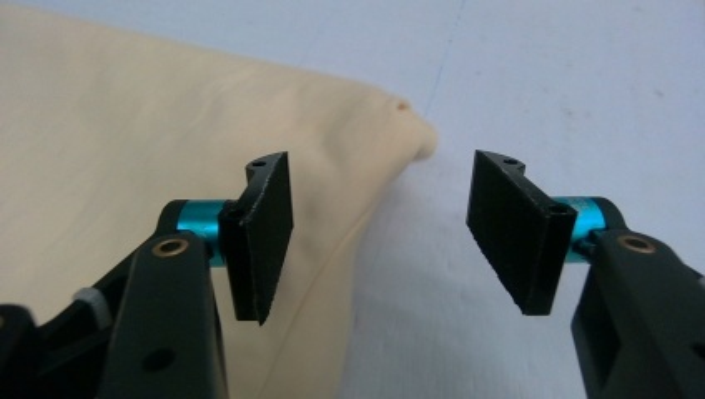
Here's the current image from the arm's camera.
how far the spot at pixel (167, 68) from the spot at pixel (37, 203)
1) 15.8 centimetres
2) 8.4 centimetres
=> 2
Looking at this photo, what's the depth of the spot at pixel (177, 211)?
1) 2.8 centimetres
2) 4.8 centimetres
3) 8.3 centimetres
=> 3
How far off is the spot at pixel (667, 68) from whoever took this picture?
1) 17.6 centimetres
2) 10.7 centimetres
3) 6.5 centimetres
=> 1
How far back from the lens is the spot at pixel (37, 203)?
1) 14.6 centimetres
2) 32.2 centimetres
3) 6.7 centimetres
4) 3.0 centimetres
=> 1
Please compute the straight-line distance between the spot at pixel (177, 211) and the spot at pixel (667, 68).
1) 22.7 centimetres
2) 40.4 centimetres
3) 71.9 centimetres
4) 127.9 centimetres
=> 1
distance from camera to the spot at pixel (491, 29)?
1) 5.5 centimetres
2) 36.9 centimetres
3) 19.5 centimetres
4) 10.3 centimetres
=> 3
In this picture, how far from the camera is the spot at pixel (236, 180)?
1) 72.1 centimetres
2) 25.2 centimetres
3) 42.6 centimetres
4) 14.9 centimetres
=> 4
